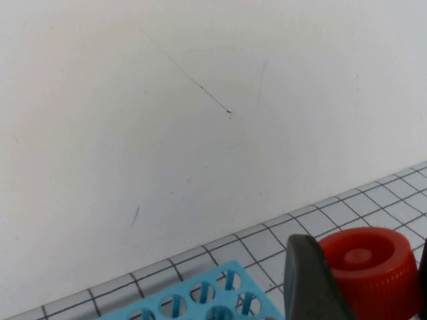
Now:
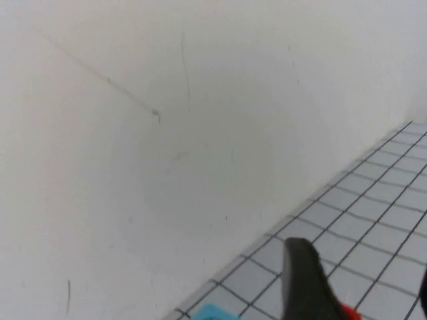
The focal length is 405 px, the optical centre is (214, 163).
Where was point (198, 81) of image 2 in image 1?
[269, 93]
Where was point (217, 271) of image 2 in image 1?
[241, 230]
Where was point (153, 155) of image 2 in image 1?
[218, 140]
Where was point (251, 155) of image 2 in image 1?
[295, 153]
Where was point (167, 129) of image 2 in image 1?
[234, 125]
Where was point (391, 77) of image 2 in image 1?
out of view
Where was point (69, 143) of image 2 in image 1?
[163, 123]
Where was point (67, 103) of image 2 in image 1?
[170, 98]
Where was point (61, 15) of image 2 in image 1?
[183, 39]
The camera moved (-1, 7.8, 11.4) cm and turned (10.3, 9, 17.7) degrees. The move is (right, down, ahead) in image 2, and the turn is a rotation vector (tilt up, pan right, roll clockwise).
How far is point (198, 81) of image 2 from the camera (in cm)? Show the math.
In image 1: (269, 93)
Lens distortion: small
Corrected for the turn = (269, 93) rotated by (-10.3, -9, -17.7) degrees = (193, 162)
Parallax in y = 162 - 81 = 81 px
Pixels from centre = 162 - 163 = -1 px
Depth = (focal length · move down - pixels from centre · move ahead) / parallax = (405 · 7.8 - (-1) · 11.4) / 81 = (3159 - (-11.4)) / 81 = 3170.4 / 81 = 39.1 cm
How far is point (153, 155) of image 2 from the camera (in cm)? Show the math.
In image 1: (218, 140)
Lens distortion: small
Corrected for the turn = (218, 140) rotated by (-10.3, -9, -17.7) degrees = (159, 222)
Parallax in y = 222 - 155 = 67 px
Pixels from centre = 222 - 163 = 59 px
Depth = (focal length · move down - pixels from centre · move ahead) / parallax = (405 · 7.8 - 59 · 11.4) / 67 = (3159 - 672.6) / 67 = 2486.4 / 67 = 37.1 cm
